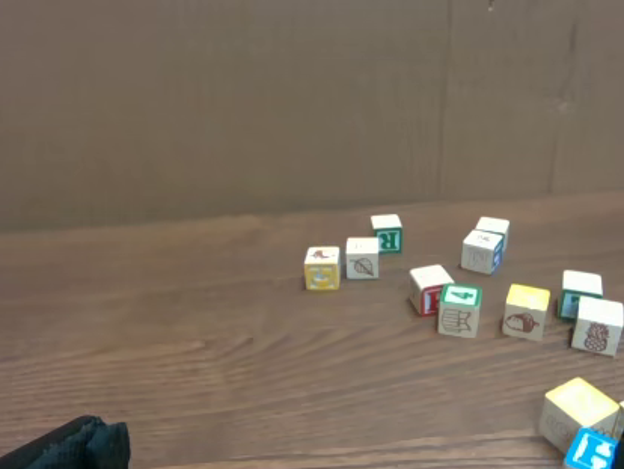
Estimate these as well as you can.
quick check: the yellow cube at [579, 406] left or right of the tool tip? right
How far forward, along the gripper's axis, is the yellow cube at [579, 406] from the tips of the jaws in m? 0.147 m
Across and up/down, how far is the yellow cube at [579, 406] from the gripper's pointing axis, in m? right: 0.131 m, down: 0.120 m
